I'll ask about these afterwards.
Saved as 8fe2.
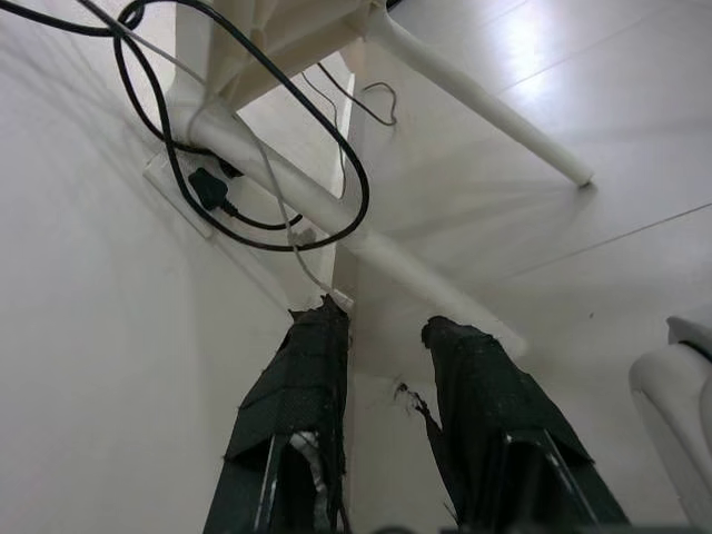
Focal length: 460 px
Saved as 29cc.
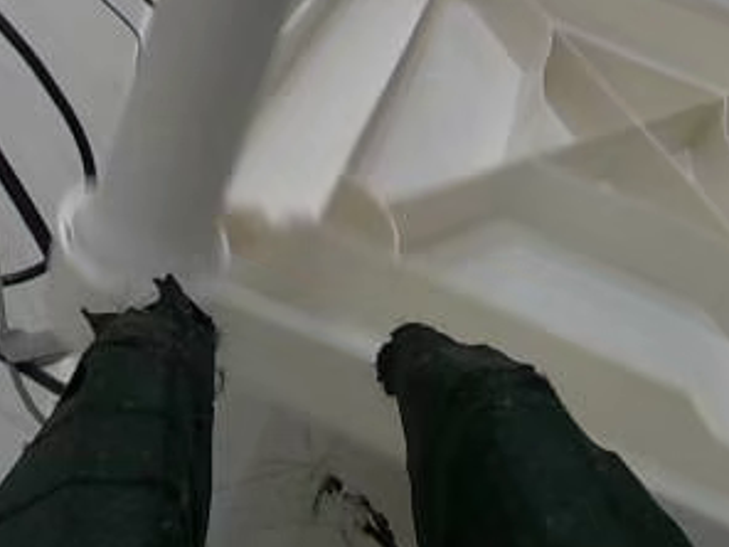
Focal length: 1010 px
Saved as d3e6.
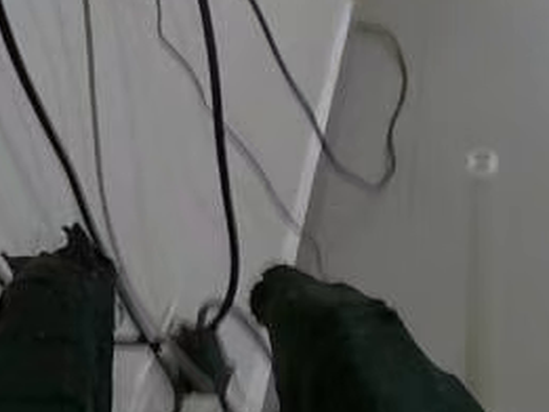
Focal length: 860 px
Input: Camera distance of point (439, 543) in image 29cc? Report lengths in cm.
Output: Looks like 8.7 centimeters.
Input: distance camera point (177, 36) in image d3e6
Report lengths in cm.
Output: 70.5 centimeters or so.
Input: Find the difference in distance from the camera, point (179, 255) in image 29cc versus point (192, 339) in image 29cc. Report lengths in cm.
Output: Around 16.4 centimeters, I think.
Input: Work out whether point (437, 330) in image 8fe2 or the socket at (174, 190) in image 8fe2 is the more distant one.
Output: The socket at (174, 190) in image 8fe2 is farther.
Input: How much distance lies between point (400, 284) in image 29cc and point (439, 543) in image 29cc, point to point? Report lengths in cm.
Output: About 21.3 centimeters apart.
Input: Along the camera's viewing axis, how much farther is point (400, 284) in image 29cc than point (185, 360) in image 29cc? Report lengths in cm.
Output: Roughly 20.9 centimeters.
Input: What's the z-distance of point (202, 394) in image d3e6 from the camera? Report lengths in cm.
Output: Somewhere near 73.1 centimeters.
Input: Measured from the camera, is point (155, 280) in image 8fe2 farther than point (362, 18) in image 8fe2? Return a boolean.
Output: false
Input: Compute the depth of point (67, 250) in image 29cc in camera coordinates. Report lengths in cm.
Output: Approximately 26.4 centimeters.
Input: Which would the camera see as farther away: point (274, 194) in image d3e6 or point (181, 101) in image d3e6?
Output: I think point (274, 194) in image d3e6.
